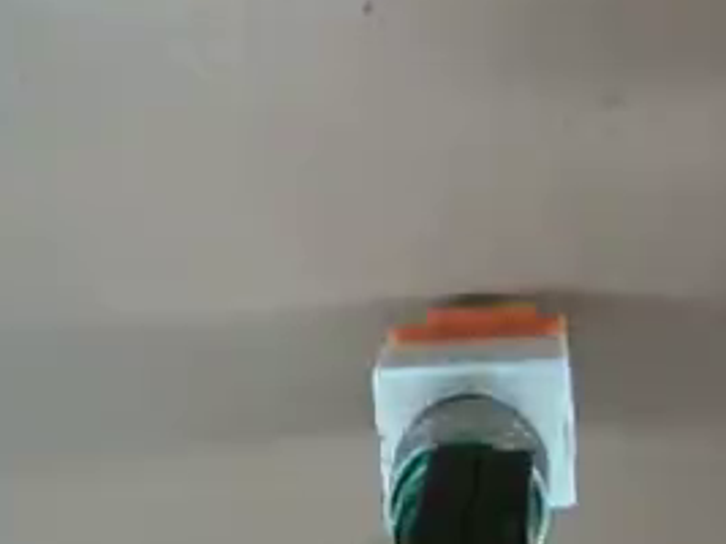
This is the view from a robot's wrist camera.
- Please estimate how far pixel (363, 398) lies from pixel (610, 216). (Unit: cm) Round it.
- 7 centimeters.
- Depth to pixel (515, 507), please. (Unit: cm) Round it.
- 14 centimeters.
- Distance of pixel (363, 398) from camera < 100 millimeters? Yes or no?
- No.
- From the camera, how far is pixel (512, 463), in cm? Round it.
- 15 centimeters.
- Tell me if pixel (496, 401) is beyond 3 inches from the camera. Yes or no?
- Yes.
